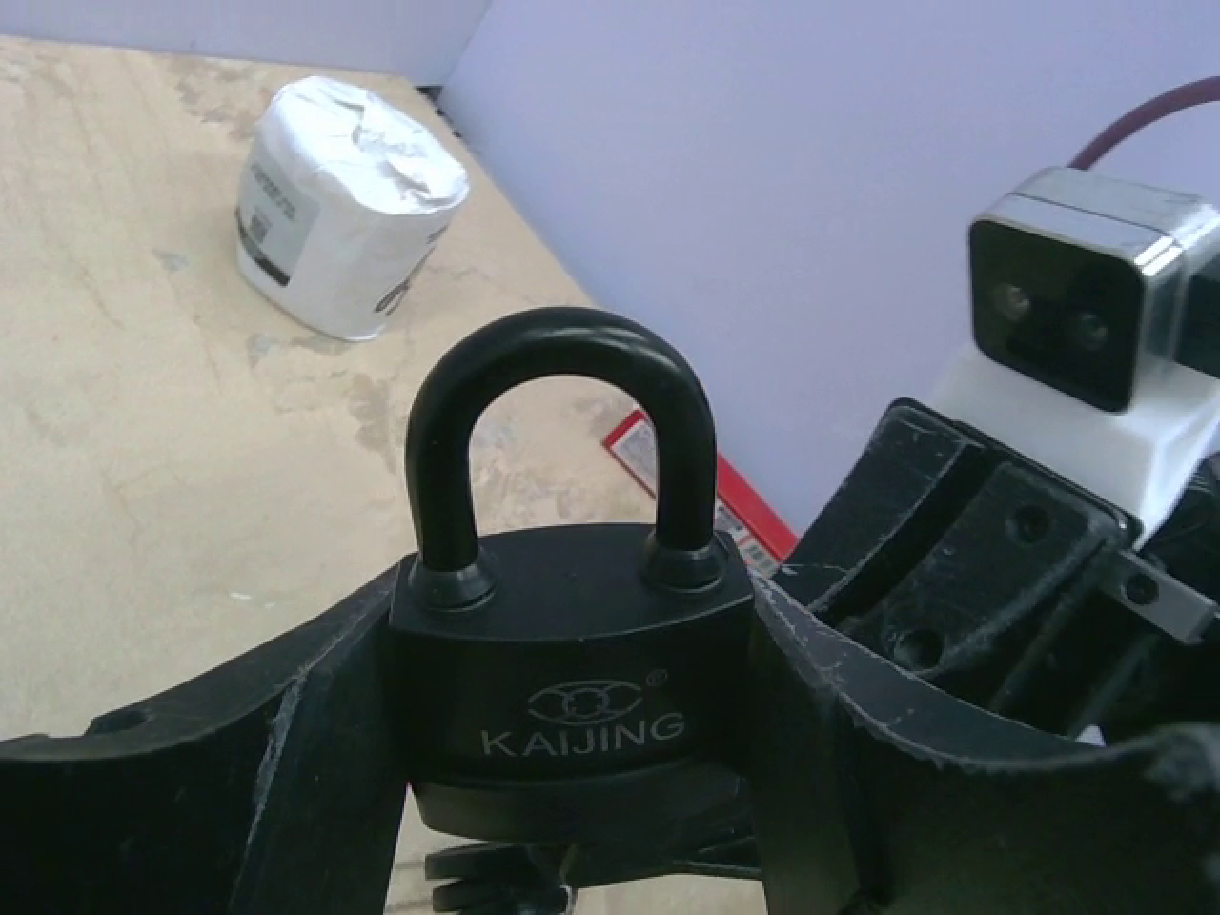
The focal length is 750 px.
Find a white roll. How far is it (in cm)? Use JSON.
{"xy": [349, 195], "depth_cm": 39.6}
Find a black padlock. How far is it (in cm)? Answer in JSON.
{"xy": [569, 658], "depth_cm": 10.1}
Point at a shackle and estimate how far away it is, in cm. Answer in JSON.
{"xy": [530, 344], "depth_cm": 9.3}
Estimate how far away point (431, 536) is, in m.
0.102
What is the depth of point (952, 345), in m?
0.603
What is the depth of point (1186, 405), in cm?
15.2
